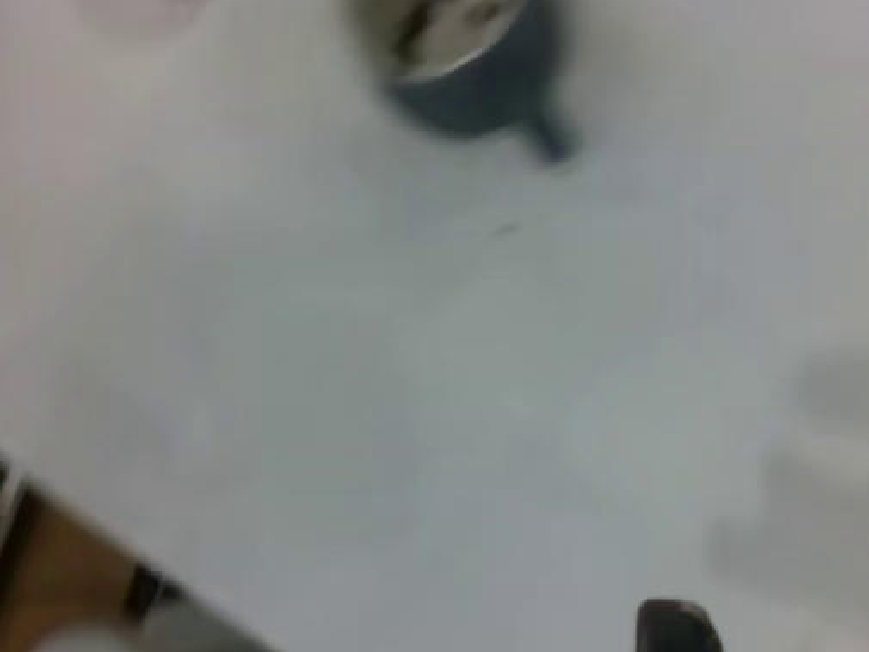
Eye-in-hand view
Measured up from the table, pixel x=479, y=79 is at 7.9 cm.
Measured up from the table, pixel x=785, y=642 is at 0.0 cm.
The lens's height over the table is 49.8 cm.
